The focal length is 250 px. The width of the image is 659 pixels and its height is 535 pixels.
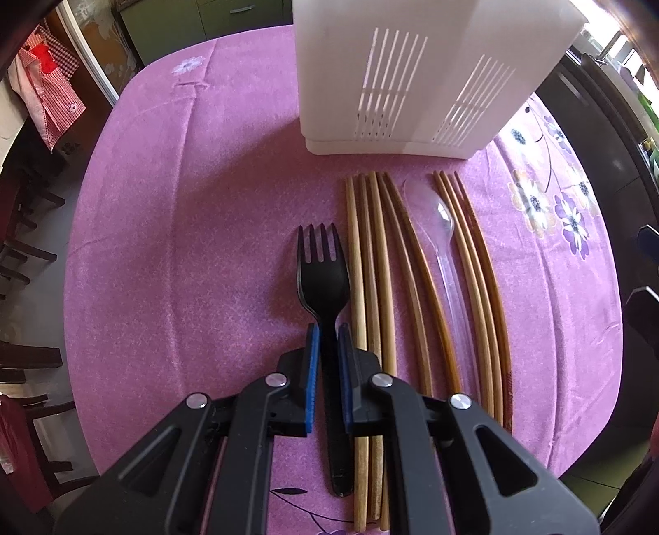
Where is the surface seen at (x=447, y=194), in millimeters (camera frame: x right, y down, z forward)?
(82, -52, 154)

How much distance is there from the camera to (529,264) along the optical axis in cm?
14.9

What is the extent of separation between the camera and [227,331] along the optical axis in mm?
130

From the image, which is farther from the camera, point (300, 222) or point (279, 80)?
point (279, 80)

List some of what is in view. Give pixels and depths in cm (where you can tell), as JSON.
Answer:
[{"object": "clear plastic spoon", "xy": [443, 230]}, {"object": "purple floral tablecloth", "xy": [197, 230], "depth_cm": 14.3}, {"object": "white utensil holder", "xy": [391, 78], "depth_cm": 9.2}, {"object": "black plastic fork", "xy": [323, 275], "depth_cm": 13.1}]

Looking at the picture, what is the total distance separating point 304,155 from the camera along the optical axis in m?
0.158

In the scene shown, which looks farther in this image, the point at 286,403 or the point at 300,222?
the point at 300,222

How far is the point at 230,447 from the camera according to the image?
0.051 meters

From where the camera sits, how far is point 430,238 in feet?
0.487

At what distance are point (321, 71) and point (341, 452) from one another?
192 mm

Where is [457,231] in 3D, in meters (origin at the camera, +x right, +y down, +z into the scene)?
(0.085, -0.025, 0.148)

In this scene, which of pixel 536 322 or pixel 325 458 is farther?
pixel 536 322

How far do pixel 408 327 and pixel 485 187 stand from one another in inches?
4.96

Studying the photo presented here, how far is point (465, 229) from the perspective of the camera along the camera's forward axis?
149 mm

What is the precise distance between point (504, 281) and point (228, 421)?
0.587ft

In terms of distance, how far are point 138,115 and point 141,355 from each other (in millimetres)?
231

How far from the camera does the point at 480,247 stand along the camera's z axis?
0.148 m

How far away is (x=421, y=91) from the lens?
0.099m
